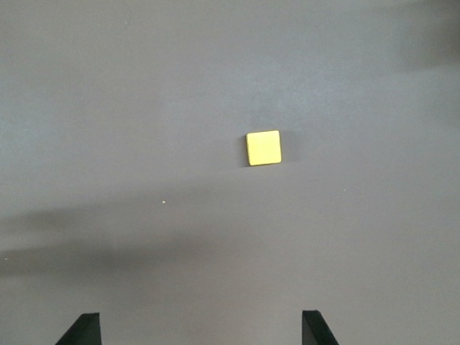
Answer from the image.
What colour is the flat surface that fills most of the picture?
Grey
Estimate how far from the lens the yellow block near column 264, row 147 is. I need it in cm.
52.9 cm
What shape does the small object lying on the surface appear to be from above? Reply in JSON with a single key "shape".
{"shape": "square"}
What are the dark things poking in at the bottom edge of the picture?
The gripper's fingertips
